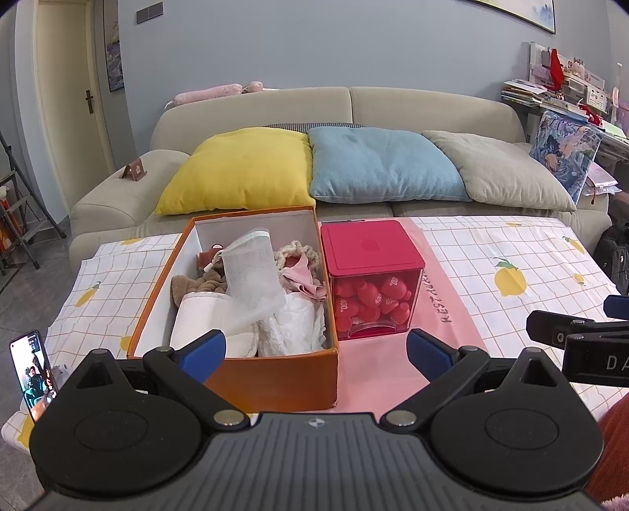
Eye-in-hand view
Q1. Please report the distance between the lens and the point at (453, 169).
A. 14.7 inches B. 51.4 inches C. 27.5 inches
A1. C

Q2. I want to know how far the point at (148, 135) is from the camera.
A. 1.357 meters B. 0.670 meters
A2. A

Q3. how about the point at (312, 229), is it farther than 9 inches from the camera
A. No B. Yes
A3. B

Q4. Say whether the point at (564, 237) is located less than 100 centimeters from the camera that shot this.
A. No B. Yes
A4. B

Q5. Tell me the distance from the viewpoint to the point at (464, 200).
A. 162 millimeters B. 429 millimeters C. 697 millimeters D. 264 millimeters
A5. C

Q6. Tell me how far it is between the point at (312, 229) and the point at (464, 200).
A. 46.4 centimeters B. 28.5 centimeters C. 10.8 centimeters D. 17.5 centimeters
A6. A

